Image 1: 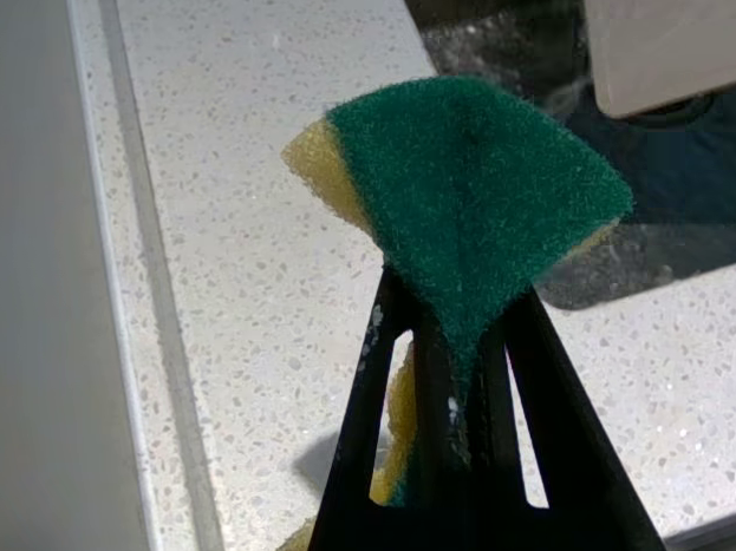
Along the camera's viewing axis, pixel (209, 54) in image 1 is 42cm out.
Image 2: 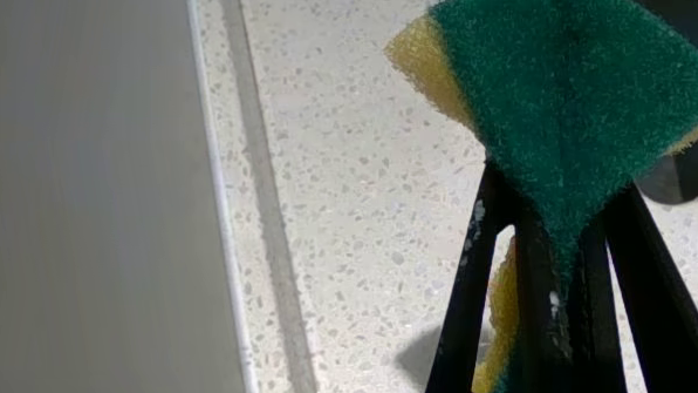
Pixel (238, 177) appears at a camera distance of 35cm.
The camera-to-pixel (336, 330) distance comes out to 32cm.
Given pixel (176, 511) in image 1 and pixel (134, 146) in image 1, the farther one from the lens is pixel (134, 146) in image 1.
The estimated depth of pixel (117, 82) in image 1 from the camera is 41cm.
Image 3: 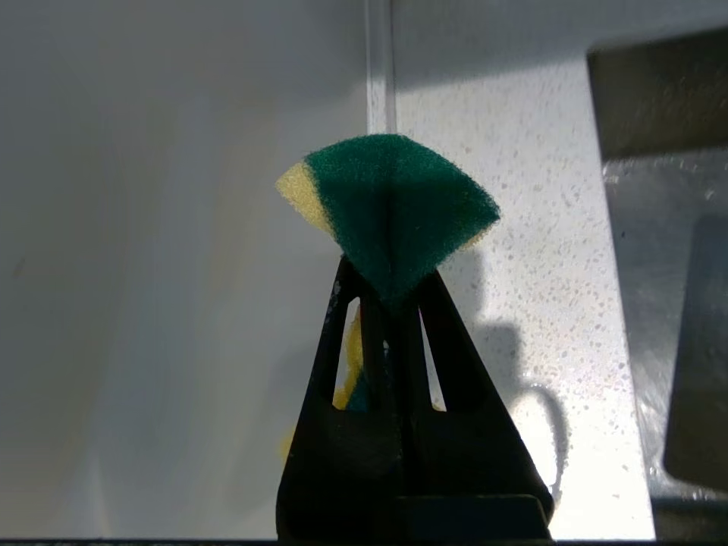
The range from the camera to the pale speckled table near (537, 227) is 39cm.
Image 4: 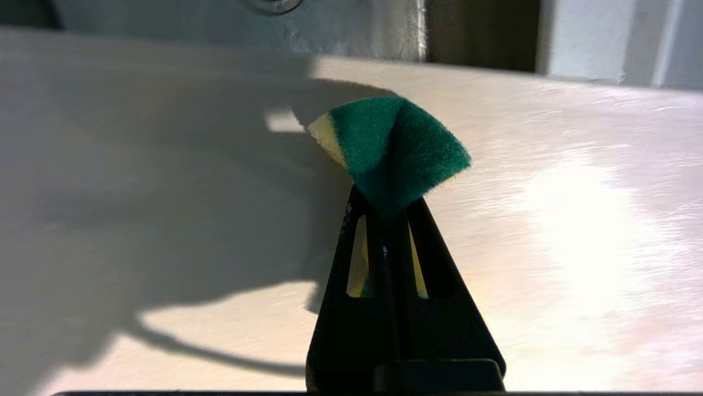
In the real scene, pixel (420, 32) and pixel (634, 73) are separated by 32cm, point to point.
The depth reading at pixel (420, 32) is 58cm.
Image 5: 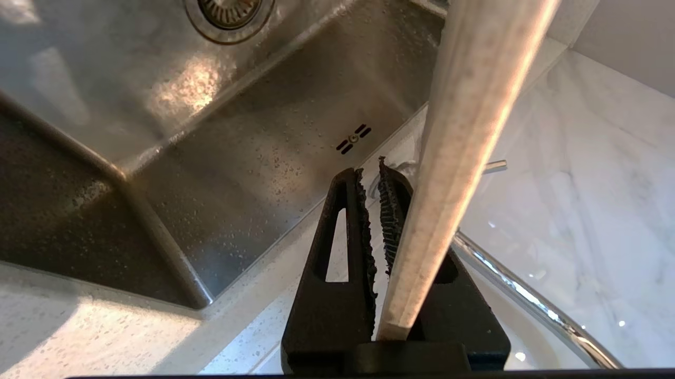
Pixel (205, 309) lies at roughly 34cm from the camera.
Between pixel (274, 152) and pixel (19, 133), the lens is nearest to pixel (19, 133).
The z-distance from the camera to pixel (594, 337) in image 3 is 36cm.
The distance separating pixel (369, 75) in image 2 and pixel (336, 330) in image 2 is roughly 13cm.
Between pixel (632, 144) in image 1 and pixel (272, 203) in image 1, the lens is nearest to pixel (272, 203) in image 1.
